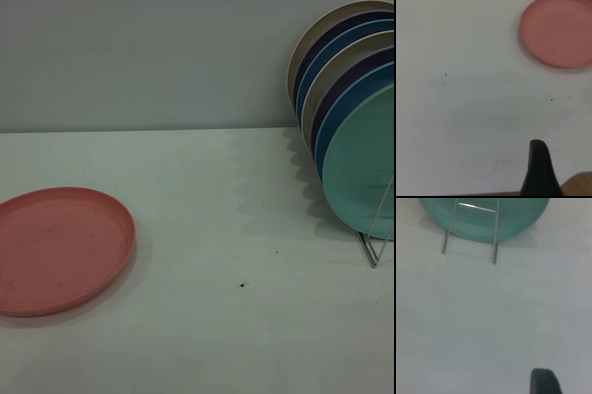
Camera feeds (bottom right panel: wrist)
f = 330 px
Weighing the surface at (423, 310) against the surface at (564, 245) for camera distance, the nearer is the surface at (423, 310).
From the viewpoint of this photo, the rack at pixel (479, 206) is 53.3 centimetres away.
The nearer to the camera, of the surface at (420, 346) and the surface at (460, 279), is the surface at (420, 346).
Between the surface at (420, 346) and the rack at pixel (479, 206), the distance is 23.9 centimetres.
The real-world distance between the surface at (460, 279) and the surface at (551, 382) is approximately 42.0 centimetres.
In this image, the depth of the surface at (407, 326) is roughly 46.6 centimetres.
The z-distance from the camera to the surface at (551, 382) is 11.6 centimetres.
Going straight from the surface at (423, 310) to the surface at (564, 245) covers 27.6 centimetres.
